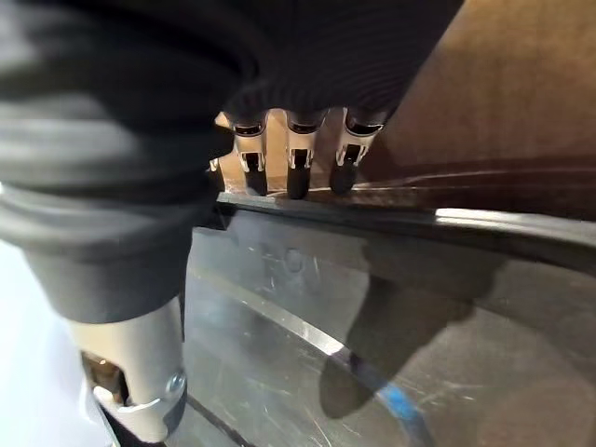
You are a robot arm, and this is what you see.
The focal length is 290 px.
(1) Would the point at (283, 404) be more than 60 millimetres from the camera in this shot? Answer yes or no.
Solution: yes
(2) Find the distance between the point at (68, 196) and the point at (477, 167). Measure in mm. Leave out the unit.
Solution: 131
(3) What's the camera depth reading for the point at (477, 167) in mm? Leave out the unit.
Solution: 115
(4) What is the depth value of the point at (388, 321) in mm? Leave out the unit.
Solution: 107
(5) please estimate depth for the point at (277, 409)
Measure in mm. Leave out the unit.
Solution: 147
(6) How far is the point at (68, 196) from where the picture was taken in mm? Leave out the unit.
Solution: 47
(7) Which is the far one, the point at (323, 92) or the point at (362, 335)?
Solution: point at (362, 335)
(8) How far is the point at (362, 335) from the point at (283, 404) in mm? Leave out the unit.
Solution: 61
